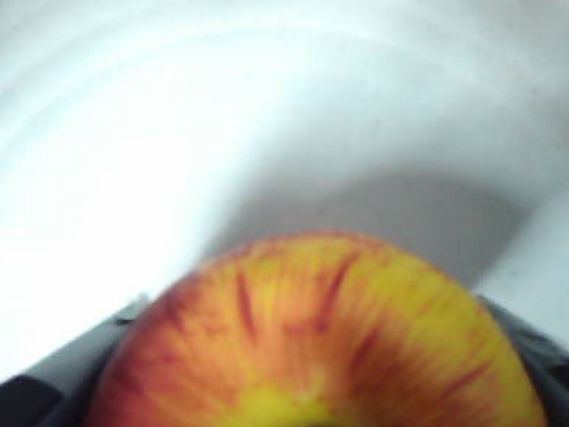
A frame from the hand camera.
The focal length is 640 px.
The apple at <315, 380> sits 84 mm from the camera.
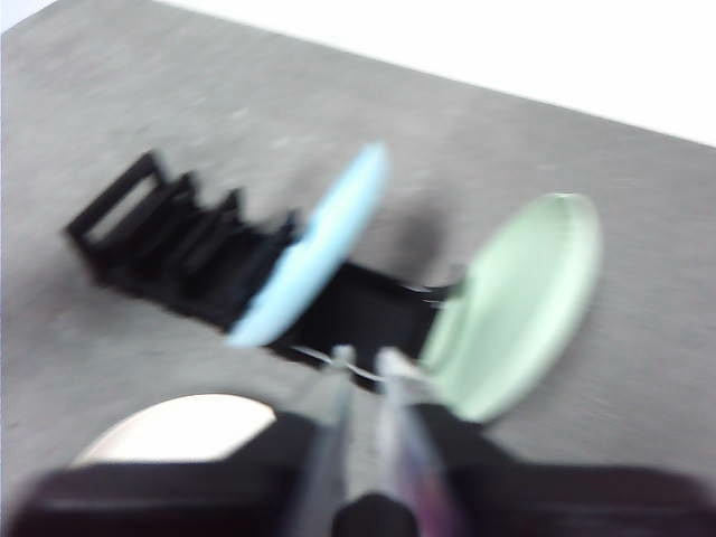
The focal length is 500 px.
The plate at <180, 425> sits 410 mm from the camera.
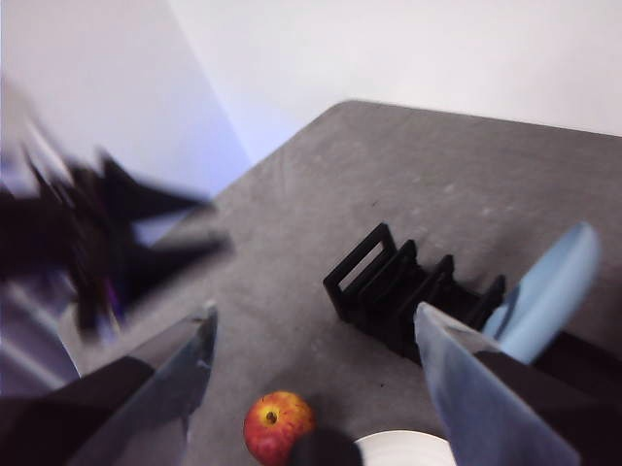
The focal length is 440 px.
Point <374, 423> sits 467 mm from the camera.
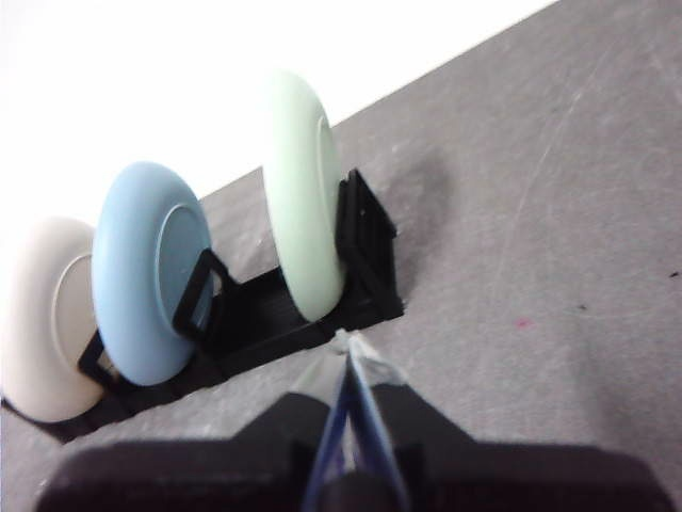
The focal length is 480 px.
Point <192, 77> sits 748 mm from the camera.
